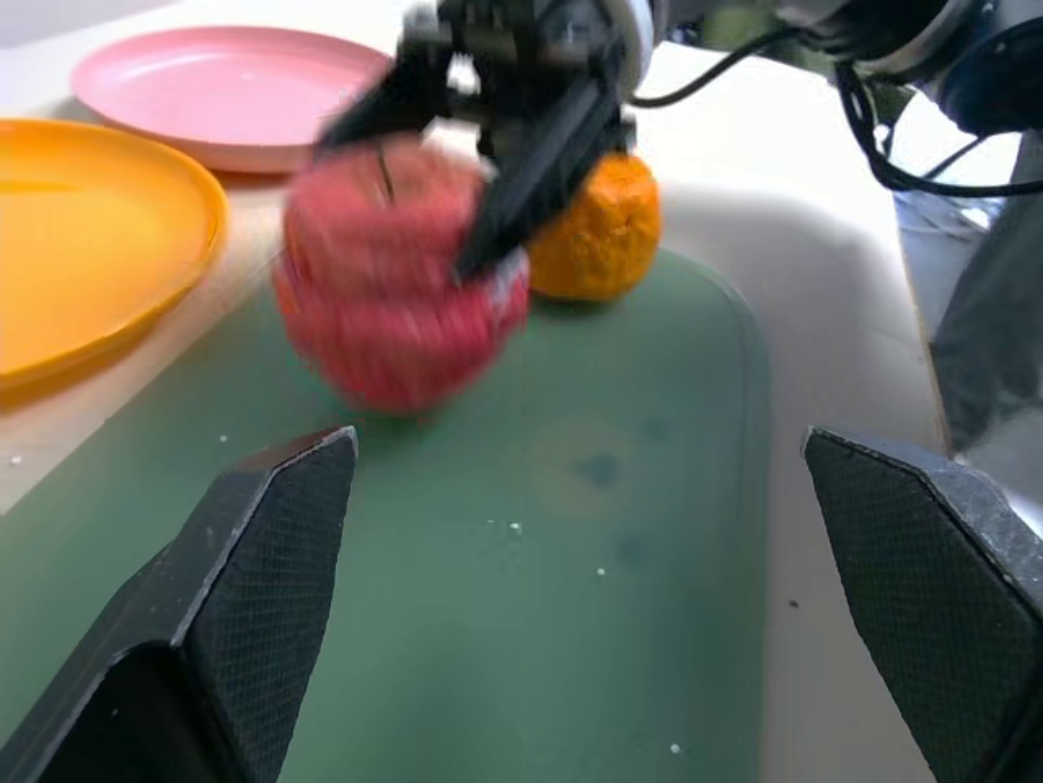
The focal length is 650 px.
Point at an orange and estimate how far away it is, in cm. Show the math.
Pixel: (592, 253)
Edge pixels: (554, 298), (654, 182)
Size in pixels = √((654 − 554)² + (298 − 182)²) = 153 px
Actual size ≈ 6.1 cm
Depth = focal length × actual size ÷ size in pixels = 650 × 6.1 ÷ 153 = 25.9 cm
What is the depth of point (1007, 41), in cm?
25.3
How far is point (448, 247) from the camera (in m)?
0.168
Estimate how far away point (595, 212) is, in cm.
24.6
